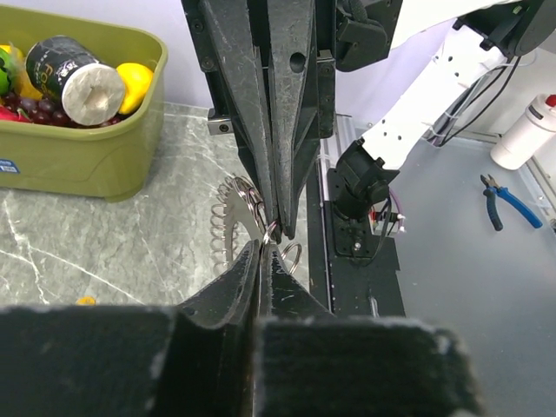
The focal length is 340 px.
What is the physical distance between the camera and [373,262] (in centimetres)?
57.3

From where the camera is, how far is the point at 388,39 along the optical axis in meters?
0.270

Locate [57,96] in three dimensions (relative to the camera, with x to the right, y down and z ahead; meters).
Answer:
(-0.323, -0.168, 0.495)

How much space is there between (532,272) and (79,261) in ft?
2.546

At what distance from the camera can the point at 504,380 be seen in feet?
1.606

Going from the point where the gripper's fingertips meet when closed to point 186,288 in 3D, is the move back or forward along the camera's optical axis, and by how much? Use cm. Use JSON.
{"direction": "forward", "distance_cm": 34.0}

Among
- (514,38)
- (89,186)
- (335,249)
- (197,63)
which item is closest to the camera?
(514,38)

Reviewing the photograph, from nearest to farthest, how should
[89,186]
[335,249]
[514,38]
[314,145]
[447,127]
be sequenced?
[314,145] → [514,38] → [89,186] → [335,249] → [447,127]

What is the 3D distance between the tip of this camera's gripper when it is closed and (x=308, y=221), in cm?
46.3

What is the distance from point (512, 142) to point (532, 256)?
0.277m

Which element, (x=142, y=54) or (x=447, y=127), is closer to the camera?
(x=142, y=54)

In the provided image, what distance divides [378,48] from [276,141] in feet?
0.563

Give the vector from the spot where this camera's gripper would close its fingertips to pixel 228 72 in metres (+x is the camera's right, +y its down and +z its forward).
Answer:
(-0.016, -0.080, 0.004)

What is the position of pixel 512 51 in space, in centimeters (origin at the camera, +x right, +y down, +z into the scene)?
(27.0, -18.2, 38.6)

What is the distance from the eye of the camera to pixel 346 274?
0.550m

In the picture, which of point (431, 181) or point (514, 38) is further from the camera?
point (431, 181)

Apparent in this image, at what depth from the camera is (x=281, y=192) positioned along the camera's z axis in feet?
0.506

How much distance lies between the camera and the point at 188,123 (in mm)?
705

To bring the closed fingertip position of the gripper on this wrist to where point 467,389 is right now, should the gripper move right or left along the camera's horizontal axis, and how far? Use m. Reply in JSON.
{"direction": "right", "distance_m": 0.023}

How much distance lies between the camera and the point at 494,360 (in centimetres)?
50.6

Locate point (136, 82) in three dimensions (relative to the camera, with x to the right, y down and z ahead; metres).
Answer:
(-0.235, -0.215, 0.567)

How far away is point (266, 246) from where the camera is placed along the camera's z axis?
0.456 ft

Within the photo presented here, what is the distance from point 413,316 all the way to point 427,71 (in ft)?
1.171

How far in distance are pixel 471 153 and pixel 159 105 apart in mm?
719

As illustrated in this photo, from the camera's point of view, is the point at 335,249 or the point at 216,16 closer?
the point at 216,16

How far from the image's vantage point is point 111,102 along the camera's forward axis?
1.802ft

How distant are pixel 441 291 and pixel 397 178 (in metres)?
0.253
